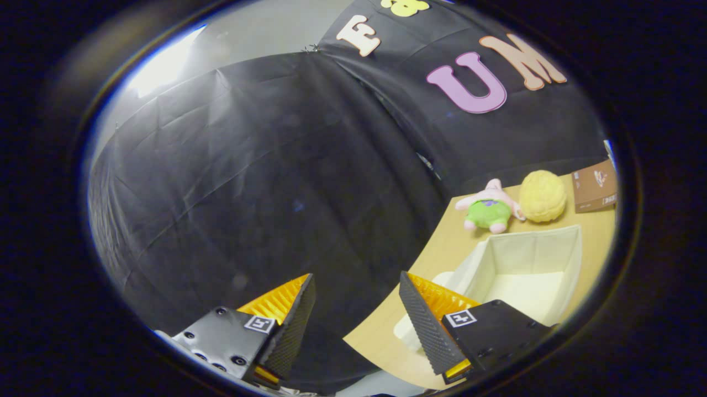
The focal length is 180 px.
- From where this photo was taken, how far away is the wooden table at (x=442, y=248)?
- About 22.0 inches
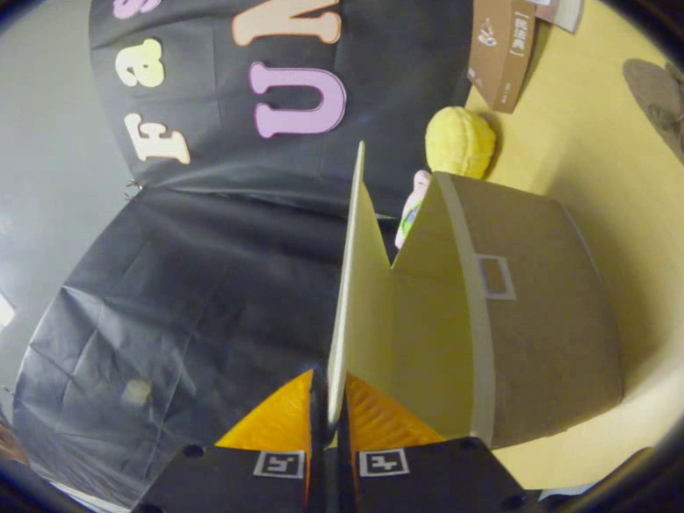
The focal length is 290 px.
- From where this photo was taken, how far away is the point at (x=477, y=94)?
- About 18.5 inches
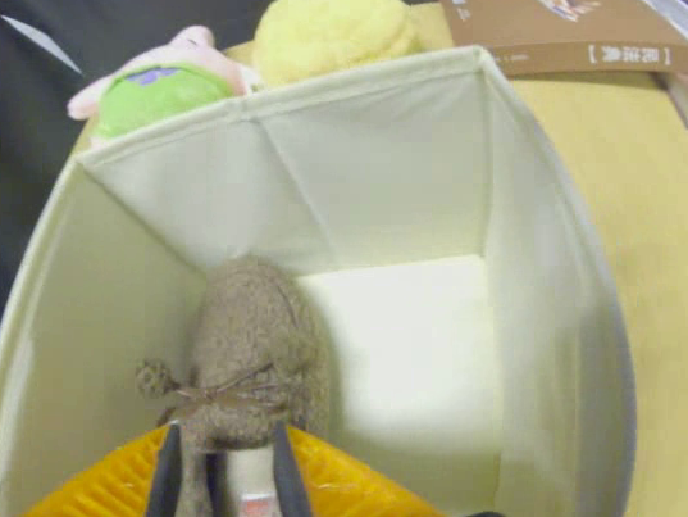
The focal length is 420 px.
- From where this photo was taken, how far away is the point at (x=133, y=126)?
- About 13.7 inches
